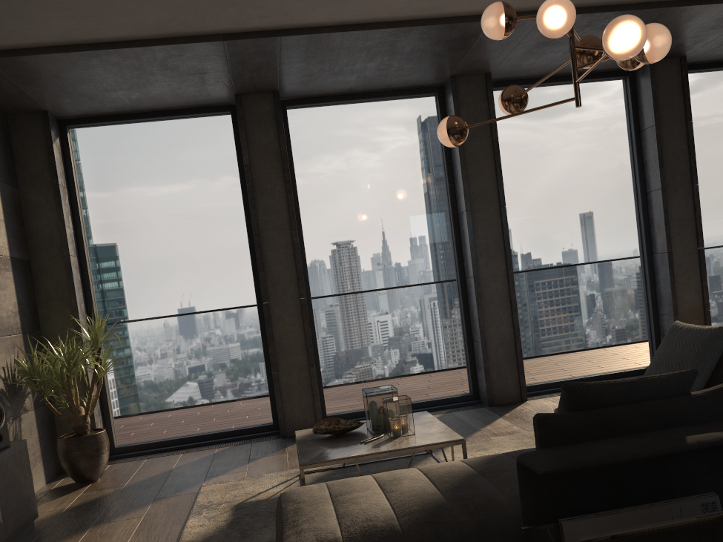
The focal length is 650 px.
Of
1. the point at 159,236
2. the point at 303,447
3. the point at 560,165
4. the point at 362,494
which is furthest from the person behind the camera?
the point at 560,165

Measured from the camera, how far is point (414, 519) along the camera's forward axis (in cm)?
232

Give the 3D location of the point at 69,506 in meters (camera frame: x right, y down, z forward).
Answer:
(-2.00, 1.60, 4.35)

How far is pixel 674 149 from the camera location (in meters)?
6.31

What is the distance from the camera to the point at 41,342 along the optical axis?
18.0ft

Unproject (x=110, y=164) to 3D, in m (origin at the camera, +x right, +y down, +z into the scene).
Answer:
(-2.21, -0.93, 5.90)

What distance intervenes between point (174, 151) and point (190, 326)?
157cm

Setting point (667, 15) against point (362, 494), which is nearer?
point (362, 494)

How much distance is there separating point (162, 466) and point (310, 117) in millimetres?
3328

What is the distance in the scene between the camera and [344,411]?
6062mm

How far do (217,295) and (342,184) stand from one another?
1.54m

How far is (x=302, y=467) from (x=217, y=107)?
12.1 ft

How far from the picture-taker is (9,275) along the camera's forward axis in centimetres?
503

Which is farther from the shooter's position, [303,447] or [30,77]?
[30,77]

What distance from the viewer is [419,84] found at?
6.18 m

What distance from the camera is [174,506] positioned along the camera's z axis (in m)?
4.05

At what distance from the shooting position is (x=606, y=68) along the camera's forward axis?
21.1 feet

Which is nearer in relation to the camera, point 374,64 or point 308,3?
point 308,3

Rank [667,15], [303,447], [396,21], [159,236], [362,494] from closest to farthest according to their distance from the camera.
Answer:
1. [362,494]
2. [303,447]
3. [396,21]
4. [667,15]
5. [159,236]

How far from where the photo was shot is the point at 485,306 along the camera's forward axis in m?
6.01

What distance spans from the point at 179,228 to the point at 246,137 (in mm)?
1017

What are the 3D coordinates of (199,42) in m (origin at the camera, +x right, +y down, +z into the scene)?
(-1.10, -1.54, 4.60)

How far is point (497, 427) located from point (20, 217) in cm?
425
